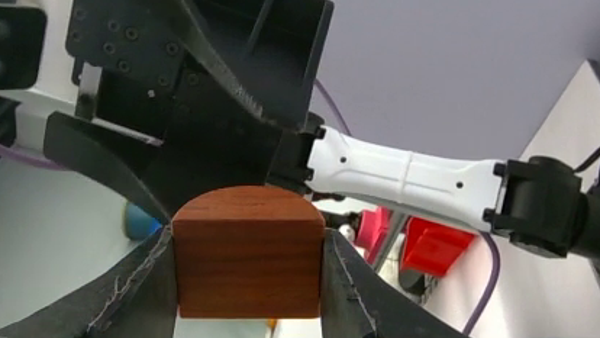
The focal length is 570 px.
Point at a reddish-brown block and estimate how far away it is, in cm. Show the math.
Pixel: (248, 242)
Edges: (248, 187), (248, 318)
Span in the image = 318 - 187 = 131 px
Real span ~ 3.1 cm
Depth = focal length * real span / span in the image = 570 * 3.1 / 131 = 13.5 cm
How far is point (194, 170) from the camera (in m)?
0.24
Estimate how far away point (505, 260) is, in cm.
85.4
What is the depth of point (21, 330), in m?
0.08
